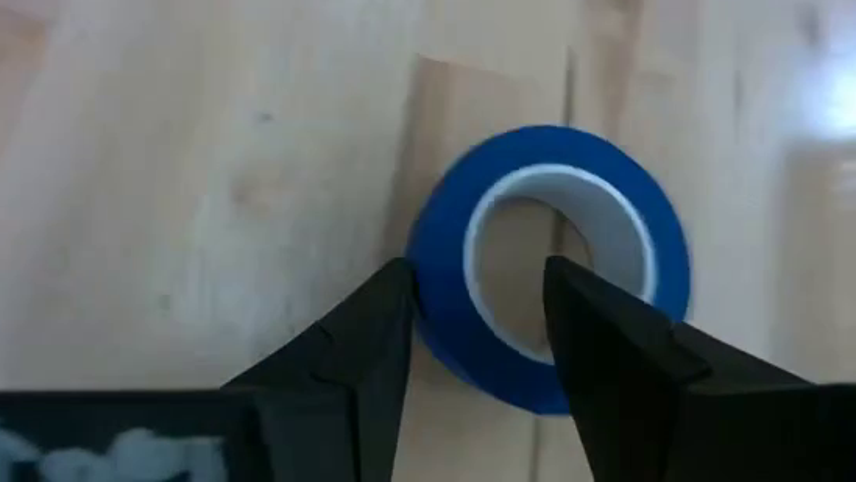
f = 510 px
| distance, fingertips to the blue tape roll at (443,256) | 1.2 centimeters |
